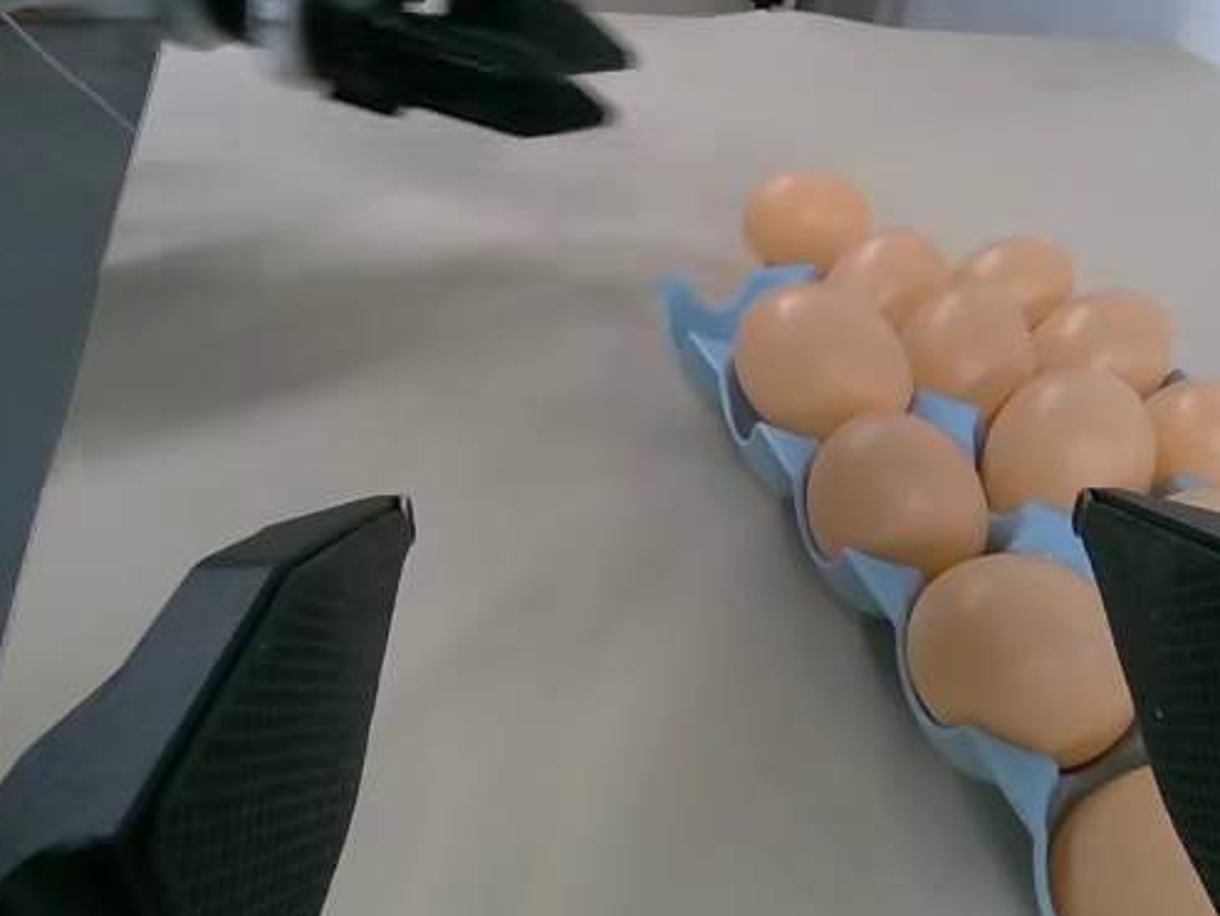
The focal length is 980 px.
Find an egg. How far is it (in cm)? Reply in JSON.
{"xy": [1008, 635], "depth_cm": 18.8}
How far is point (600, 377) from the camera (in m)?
0.315
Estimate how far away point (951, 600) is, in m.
0.192
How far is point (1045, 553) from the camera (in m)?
0.218
